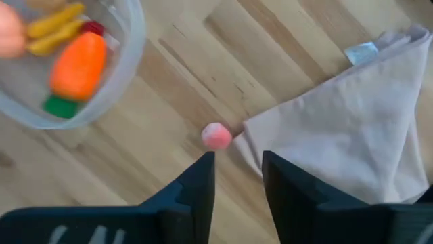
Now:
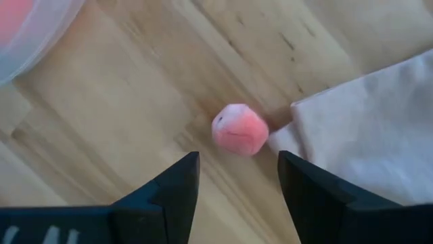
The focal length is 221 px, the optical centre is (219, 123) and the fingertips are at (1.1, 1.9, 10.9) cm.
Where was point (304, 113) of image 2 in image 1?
[250, 126]
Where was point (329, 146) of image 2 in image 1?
[265, 143]
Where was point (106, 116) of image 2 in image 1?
[139, 134]
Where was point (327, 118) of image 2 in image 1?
[262, 128]
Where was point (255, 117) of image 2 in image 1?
[224, 129]
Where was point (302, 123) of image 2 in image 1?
[249, 131]
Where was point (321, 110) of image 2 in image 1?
[259, 124]
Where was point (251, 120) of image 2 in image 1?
[223, 131]
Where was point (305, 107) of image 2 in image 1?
[250, 123]
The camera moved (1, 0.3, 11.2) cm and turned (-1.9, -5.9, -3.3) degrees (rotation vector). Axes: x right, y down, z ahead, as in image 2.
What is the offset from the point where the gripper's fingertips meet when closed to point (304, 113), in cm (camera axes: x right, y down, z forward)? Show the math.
In image 1: (250, 126)
Lens distortion: small
Corrected for the turn = (250, 126) rotated by (1.9, 5.9, 3.3) degrees = (274, 121)
Shift in x = 274 − 304 = -30 px
Pixels from centre = 274 − 219 = 55 px
Depth = (focal length × move right − pixels from centre × move ahead) / shift = (221 × 1 − 55 × 11.2) / (-30) = (221 − 616) / (-30) = -395 / (-30) = 13.2 cm
Right of the camera = (x − centre x) × depth / focal length = (304 − 219) × 13.2 / 221 = 5.1 cm
Down from the camera = (y − centre y) × depth / focal length = (113 − 123) × 13.2 / 221 = -0.6 cm
Offset = (right, down, depth) − fingertips = (5.1, -0.6, 13.2) − (1.1, 1.9, 10.9) = (4.0, -2.5, 2.3) cm
Between the fingers? no
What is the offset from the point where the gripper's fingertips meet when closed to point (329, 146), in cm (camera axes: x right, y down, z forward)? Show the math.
In image 1: (265, 143)
Lens distortion: small
Corrected for the turn = (265, 143) rotated by (1.9, 5.9, 3.3) degrees = (288, 139)
Shift in x = 288 − 329 = -41 px
Pixels from centre = 288 − 219 = 69 px
Depth = (focal length × move right − pixels from centre × move ahead) / shift = (221 × 1 − 69 × 11.2) / (-41) = (221 − 772.8) / (-41) = -551.8 / (-41) = 13.5 cm
Right of the camera = (x − centre x) × depth / focal length = (329 − 219) × 13.5 / 221 = 6.7 cm
Down from the camera = (y − centre y) × depth / focal length = (146 − 123) × 13.5 / 221 = 1.4 cm
Offset = (right, down, depth) − fingertips = (6.7, 1.4, 13.5) − (1.1, 1.9, 10.9) = (5.6, -0.5, 2.6) cm
Between the fingers? no
